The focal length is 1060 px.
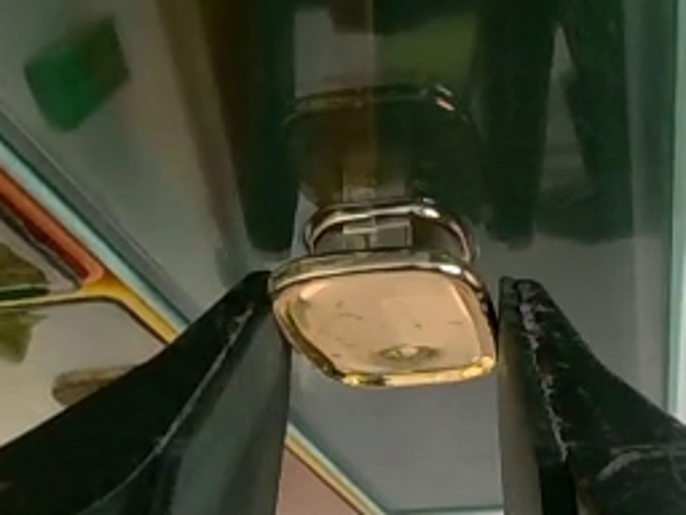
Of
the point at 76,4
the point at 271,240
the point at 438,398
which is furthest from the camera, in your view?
the point at 438,398

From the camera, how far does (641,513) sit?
67 millimetres

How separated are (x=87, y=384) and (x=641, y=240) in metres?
0.101

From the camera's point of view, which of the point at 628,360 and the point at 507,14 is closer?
the point at 507,14

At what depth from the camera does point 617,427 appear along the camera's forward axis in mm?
89

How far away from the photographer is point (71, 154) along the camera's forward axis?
123 millimetres

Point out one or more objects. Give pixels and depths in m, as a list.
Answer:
- gold drawer knob [384,333]: 0.138 m

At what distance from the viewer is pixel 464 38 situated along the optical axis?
0.342ft

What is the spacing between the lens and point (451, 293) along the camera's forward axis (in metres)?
0.130

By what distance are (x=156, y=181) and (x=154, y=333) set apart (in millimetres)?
46

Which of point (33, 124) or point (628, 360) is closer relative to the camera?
point (33, 124)

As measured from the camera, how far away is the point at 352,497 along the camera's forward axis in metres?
0.268

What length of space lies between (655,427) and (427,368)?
0.059m

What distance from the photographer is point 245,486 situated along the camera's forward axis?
0.392 feet

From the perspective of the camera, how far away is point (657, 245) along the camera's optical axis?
0.469ft

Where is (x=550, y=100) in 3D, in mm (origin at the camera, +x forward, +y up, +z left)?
(113, 17, -23)

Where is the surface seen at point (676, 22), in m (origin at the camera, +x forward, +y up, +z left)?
(0.101, 0.023, -0.033)

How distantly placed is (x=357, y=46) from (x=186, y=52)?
0.057ft
